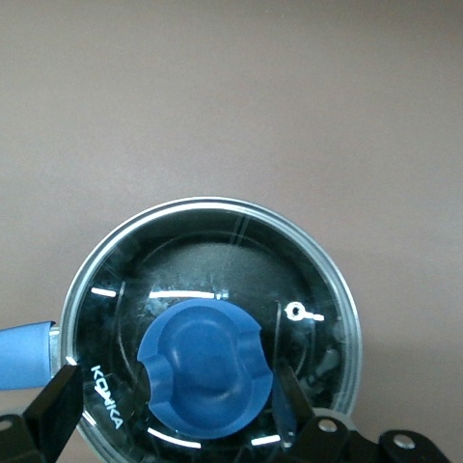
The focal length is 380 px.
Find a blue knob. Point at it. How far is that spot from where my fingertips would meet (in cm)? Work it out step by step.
Where the fingertips would meet: pixel (178, 377), depth: about 16.4 cm
Blue knob: pixel (204, 368), depth: about 16.6 cm
Forward = object depth - fingertip depth = 16.6 - 16.4 = 0.2 cm
Right of the fingertips: about 1.1 cm
Down from the fingertips: about -0.3 cm
Straight-line distance = sqrt(forward^2 + right^2 + down^2) = sqrt(0.2^2 + 1.1^2 + (-0.3)^2) = 1.2 cm
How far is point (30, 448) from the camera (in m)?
0.096
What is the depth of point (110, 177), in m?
0.307
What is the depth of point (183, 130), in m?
0.307
